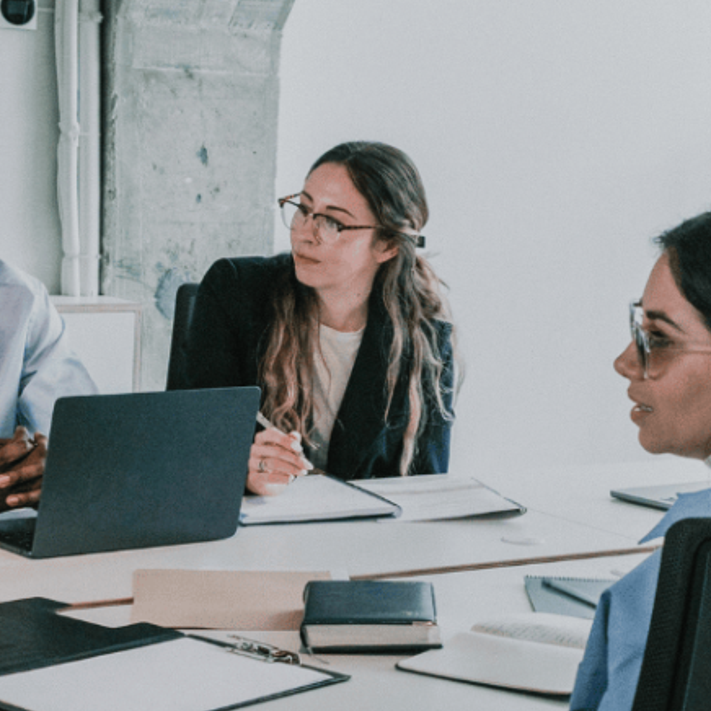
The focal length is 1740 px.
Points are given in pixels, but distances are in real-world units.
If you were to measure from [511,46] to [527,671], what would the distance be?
3.88 m

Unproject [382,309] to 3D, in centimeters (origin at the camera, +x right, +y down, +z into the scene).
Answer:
(5, -9, 328)

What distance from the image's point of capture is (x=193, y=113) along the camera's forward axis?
493 centimetres

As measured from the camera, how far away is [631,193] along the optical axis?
5.80 metres

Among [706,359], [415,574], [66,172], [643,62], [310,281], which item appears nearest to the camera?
[706,359]

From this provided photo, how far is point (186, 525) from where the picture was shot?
2513mm

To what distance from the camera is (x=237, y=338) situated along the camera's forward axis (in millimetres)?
3276

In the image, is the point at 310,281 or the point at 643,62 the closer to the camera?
the point at 310,281

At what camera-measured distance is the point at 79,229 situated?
4.85 m

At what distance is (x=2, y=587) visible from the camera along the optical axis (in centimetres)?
223

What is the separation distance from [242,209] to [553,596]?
2.89 metres

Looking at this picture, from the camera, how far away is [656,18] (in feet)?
18.9

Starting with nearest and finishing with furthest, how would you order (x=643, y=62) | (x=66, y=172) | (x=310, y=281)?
(x=310, y=281)
(x=66, y=172)
(x=643, y=62)

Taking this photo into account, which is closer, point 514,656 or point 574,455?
point 514,656

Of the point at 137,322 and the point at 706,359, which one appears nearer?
the point at 706,359

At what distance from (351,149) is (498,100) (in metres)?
2.39

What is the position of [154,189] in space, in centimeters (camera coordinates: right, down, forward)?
(-56, -46, 489)

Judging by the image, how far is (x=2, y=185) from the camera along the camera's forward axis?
4821 millimetres

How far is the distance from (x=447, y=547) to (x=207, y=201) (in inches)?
100

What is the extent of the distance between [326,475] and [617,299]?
2832 millimetres

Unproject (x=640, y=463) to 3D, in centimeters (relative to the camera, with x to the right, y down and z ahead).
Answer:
(57, 22, 348)

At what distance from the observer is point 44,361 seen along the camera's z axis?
324 cm

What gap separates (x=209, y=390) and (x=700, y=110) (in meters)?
3.88
